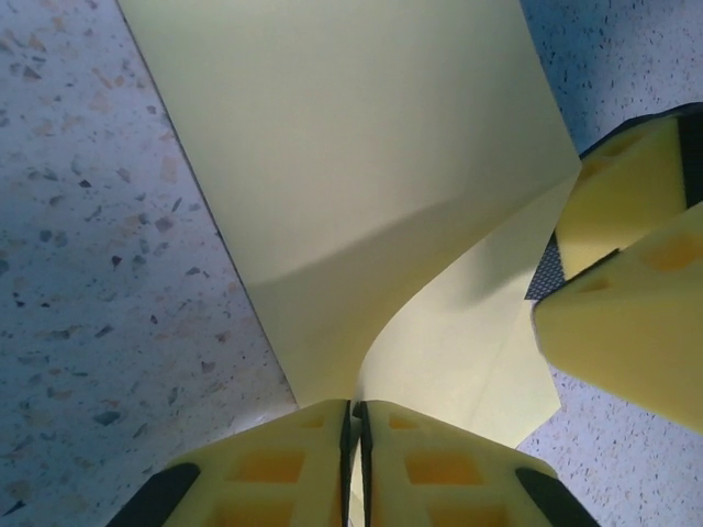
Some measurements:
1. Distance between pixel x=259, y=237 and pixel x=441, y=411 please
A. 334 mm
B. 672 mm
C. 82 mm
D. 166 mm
C.
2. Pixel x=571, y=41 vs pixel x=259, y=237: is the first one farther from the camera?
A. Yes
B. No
A.
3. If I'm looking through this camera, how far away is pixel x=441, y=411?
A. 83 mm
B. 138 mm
B.
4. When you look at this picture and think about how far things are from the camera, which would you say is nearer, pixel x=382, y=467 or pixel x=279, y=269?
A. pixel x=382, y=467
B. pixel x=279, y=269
A.
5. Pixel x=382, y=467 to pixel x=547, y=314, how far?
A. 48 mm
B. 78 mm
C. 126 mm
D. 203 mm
A.
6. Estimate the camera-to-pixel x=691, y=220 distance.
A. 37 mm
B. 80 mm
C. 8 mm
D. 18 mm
B.
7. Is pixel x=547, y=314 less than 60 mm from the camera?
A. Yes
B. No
B.
